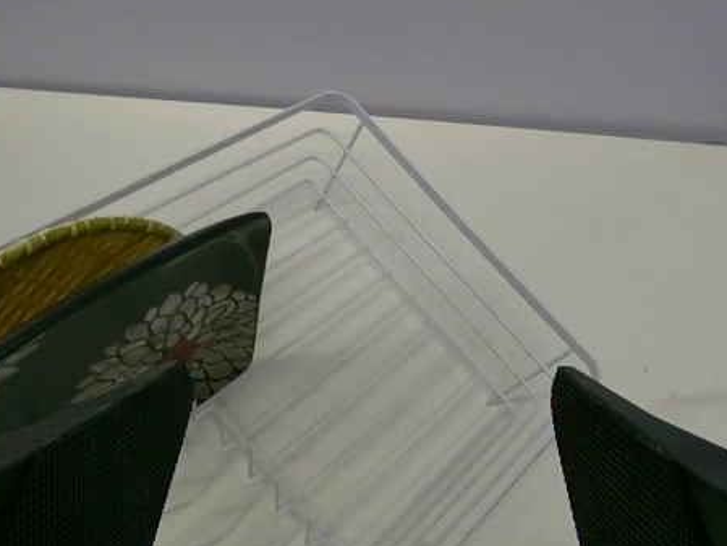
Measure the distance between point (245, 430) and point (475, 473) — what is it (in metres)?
0.19

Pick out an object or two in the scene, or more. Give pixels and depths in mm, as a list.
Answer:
- black plate [120,344]: 341 mm
- rack [412,344]: 549 mm
- round orange woven plate [23,273]: 320 mm

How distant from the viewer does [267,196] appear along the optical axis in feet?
1.89

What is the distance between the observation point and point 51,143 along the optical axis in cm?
53.6

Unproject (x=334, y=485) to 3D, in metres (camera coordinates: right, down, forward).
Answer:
(-0.022, 0.160, 0.473)

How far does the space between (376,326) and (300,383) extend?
8.6 centimetres

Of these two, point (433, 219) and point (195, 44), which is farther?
point (433, 219)

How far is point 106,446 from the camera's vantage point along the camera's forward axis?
0.356 ft

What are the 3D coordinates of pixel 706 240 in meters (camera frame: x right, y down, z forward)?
(0.405, -0.038, 0.728)

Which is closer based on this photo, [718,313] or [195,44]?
[195,44]

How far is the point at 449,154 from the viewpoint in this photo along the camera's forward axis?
666 millimetres

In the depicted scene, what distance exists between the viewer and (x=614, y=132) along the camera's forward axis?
771 mm

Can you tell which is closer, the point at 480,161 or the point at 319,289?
the point at 319,289

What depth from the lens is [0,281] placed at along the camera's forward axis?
1.026 feet

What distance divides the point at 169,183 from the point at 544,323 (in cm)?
36.7

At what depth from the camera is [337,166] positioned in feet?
1.97

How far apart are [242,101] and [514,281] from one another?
1.024 feet

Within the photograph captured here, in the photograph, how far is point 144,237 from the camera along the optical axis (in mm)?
363
